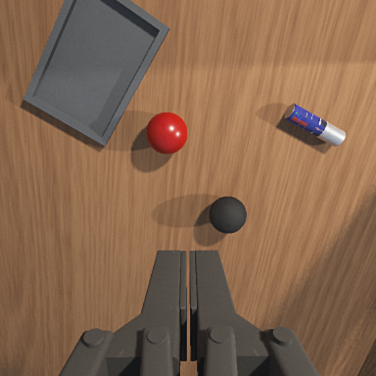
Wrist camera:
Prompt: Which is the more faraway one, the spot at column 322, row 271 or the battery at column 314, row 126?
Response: the spot at column 322, row 271

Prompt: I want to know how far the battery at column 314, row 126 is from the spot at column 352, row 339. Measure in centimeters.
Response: 34.5 cm

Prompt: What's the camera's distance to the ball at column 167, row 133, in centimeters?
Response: 30.1 cm

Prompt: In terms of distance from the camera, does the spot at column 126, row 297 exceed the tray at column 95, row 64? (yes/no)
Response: yes

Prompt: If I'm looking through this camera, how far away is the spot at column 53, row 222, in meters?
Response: 0.386 m

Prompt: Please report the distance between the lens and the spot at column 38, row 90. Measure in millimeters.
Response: 322 mm

